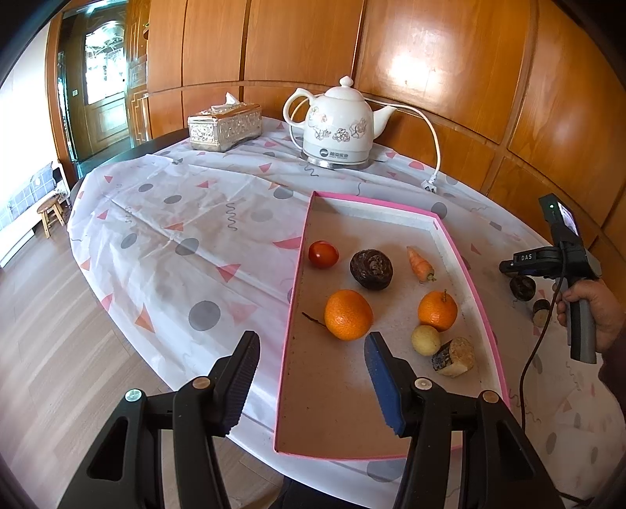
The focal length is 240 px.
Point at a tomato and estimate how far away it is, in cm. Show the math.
Pixel: (322, 253)
Opposite edges: (311, 244), (332, 265)
Size in the image = sqrt((332 - 311)^2 + (265 - 244)^2) = 30 px
True size: about 3.0 cm
Depth = focal length * true size / size in the image = 240 * 3.0 / 30 = 24.0 cm
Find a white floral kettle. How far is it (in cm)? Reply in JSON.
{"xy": [340, 126], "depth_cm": 39.2}
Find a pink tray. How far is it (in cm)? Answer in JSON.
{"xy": [329, 416], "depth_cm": 15.2}
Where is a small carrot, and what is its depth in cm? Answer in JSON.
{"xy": [422, 269], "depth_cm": 24.7}
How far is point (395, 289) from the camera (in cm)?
24.3
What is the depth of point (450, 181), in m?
0.46
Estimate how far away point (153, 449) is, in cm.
4.8
